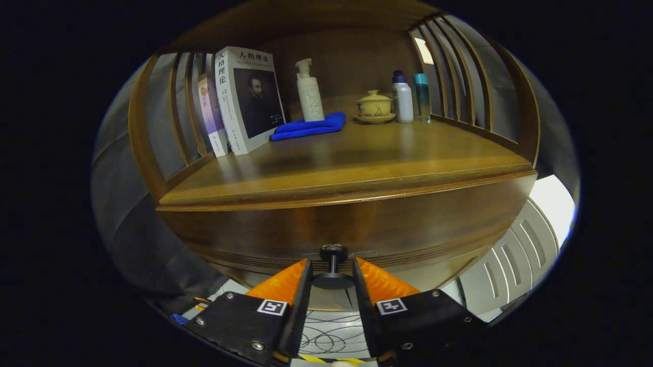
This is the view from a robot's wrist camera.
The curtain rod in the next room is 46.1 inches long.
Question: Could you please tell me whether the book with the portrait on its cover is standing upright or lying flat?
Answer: Standing upright

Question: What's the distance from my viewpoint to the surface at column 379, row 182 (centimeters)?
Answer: Approximately 11.2 cm.

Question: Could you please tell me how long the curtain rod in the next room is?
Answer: The curtain rod in the next room is 46.1 inches long.

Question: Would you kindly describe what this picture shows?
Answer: A fisheye view shows a gripper with orange fingers in front of a wooden piece of furniture holding books, a folded blue cloth, a white pump bottle, a lidded cup on a saucer and a few other bottles.

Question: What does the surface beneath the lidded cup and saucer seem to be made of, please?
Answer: It seems to be made of wood.

